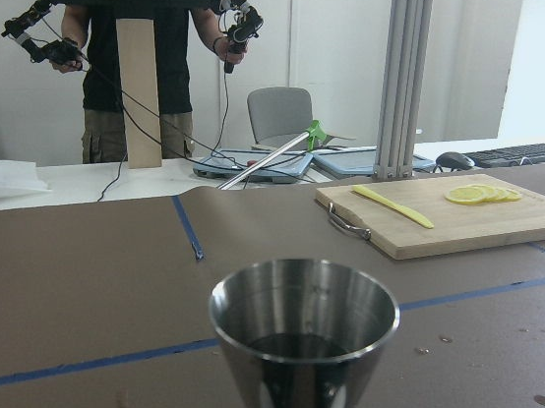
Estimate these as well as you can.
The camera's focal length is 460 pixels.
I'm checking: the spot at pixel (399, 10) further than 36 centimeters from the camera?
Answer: Yep
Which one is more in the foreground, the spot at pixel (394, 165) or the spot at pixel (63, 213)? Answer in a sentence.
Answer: Of the spot at pixel (394, 165) and the spot at pixel (63, 213), the camera is closer to the spot at pixel (63, 213).
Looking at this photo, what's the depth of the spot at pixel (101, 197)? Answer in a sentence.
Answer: The camera is separated from the spot at pixel (101, 197) by 105.5 centimeters.
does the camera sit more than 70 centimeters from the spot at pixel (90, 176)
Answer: Yep
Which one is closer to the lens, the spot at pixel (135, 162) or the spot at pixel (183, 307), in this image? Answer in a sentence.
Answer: Of the spot at pixel (135, 162) and the spot at pixel (183, 307), the lower depth value goes to the spot at pixel (183, 307).
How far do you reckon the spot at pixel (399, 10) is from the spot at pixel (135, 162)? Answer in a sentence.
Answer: The Euclidean distance from the spot at pixel (399, 10) to the spot at pixel (135, 162) measures 82.8 centimeters.
